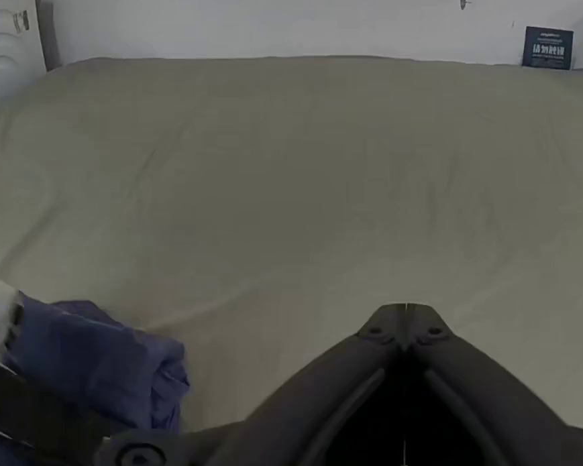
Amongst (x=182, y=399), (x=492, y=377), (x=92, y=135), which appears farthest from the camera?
(x=92, y=135)

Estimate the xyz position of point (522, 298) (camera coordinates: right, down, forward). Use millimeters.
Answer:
(207, 71, 310)

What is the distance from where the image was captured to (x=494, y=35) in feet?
3.10

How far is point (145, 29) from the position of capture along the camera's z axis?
3.992 ft

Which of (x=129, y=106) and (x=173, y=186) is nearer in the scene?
(x=173, y=186)

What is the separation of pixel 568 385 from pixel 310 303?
0.23 metres

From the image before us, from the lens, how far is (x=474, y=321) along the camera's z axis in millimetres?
305

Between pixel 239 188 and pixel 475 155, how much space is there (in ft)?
1.12

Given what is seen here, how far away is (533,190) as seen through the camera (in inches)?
16.64

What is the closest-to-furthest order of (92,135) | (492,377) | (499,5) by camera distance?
1. (492,377)
2. (92,135)
3. (499,5)

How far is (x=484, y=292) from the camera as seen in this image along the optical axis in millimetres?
326

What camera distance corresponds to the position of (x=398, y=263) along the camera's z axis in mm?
370

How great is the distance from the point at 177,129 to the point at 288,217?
0.34 m

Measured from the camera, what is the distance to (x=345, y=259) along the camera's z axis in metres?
0.39

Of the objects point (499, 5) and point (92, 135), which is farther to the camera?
point (499, 5)

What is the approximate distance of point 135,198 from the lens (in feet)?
1.65

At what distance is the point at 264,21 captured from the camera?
1.11m

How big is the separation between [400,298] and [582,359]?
17.2 centimetres

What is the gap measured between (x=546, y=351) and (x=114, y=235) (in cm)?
46.6

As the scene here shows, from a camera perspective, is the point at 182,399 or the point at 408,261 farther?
the point at 408,261

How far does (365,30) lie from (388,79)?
1.123 ft

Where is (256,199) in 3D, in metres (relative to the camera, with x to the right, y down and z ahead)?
(-0.044, -0.040, 0.478)

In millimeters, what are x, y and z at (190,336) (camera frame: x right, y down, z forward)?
(-92, 92, 333)
